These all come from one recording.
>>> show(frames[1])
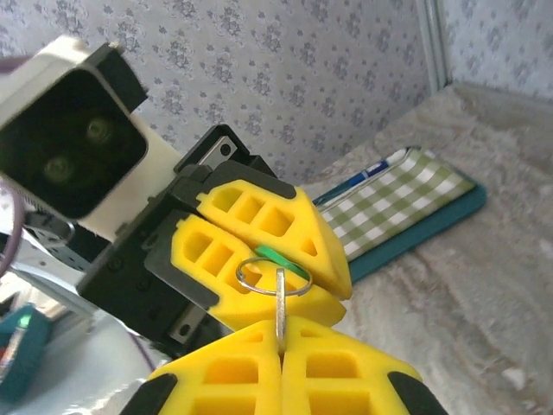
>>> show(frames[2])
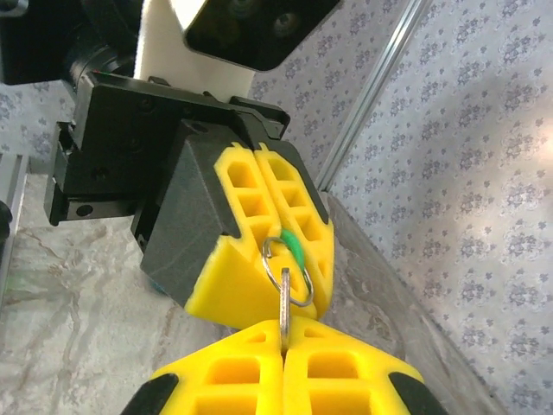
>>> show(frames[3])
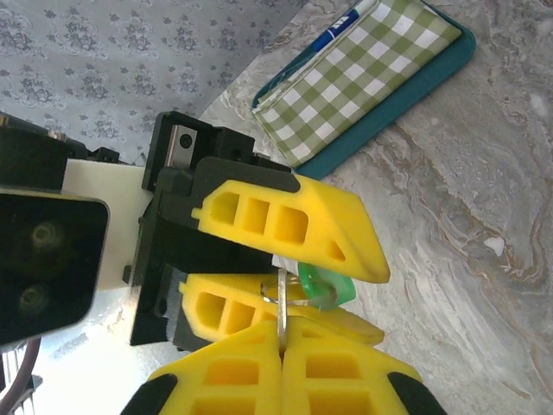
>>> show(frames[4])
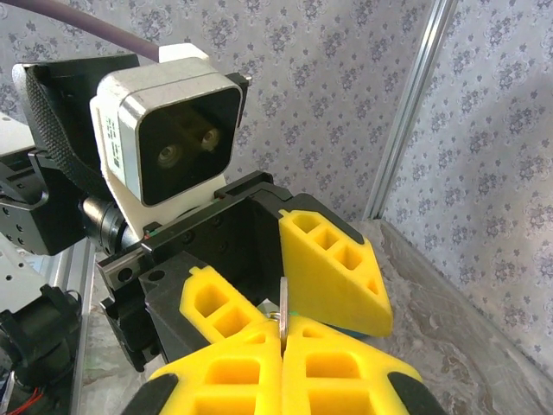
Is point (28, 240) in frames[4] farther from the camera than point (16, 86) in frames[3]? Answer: no
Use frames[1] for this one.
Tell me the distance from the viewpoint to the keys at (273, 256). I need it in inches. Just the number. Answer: 4.3
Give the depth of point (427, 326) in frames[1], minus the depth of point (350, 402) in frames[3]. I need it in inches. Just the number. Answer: 15.0
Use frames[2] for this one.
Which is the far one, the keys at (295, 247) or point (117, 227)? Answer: point (117, 227)
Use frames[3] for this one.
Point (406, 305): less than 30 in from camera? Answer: yes
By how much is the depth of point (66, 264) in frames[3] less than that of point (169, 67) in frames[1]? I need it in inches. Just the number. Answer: 20.2
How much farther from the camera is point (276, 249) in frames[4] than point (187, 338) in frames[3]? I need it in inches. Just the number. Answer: 1.7
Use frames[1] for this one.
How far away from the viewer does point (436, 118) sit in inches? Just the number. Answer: 29.0
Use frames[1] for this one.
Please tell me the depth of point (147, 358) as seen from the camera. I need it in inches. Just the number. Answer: 24.1
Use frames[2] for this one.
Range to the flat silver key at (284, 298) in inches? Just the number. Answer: 3.1
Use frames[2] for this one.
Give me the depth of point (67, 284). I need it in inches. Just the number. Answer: 18.6
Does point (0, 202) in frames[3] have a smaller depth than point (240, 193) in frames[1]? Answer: yes
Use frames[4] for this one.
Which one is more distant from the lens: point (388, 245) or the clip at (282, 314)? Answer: point (388, 245)
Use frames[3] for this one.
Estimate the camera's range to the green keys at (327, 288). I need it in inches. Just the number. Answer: 4.5
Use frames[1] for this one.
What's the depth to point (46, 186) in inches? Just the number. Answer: 4.6
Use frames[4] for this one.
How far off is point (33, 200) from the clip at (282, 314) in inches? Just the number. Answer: 8.1
